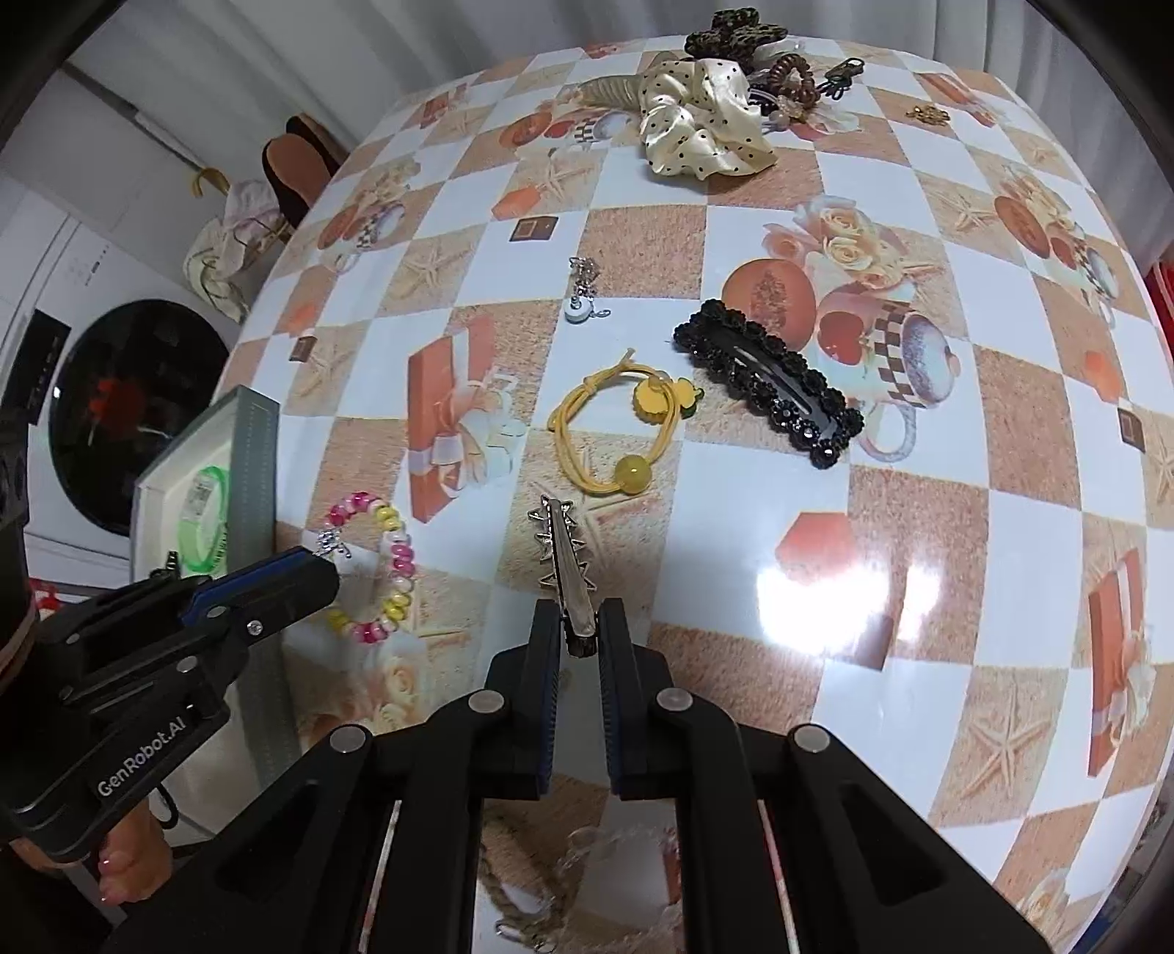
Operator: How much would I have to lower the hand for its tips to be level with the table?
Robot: about 1.3 in
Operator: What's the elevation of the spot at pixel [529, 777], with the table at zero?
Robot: about 3.6 in
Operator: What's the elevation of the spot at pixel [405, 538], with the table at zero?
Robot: about 0.0 in
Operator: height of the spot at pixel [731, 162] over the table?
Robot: about 0.7 in
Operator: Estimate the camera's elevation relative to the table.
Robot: about 6.3 in
